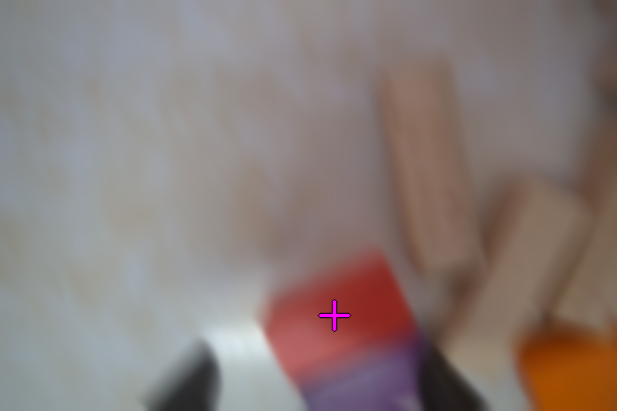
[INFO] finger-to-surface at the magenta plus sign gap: 2 cm.
